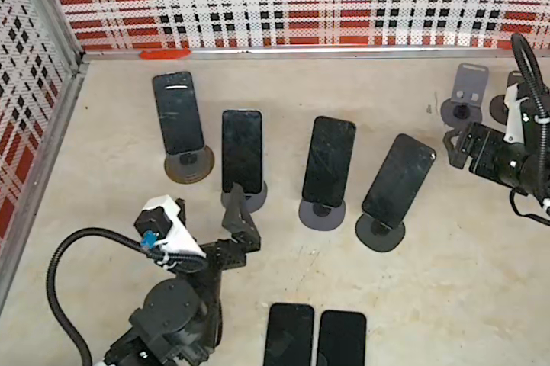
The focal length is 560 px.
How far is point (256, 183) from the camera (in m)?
0.944
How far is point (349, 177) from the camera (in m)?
0.919
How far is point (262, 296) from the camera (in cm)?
89.5
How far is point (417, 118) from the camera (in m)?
1.128
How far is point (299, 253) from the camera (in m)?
0.940
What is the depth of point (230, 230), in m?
0.690
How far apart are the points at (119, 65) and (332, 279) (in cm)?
67.1
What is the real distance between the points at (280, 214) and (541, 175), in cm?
50.1
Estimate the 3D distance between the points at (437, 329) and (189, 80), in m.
0.575
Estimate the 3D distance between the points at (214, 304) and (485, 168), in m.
0.386
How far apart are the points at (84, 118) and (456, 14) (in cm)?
82.0
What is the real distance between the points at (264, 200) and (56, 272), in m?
0.397
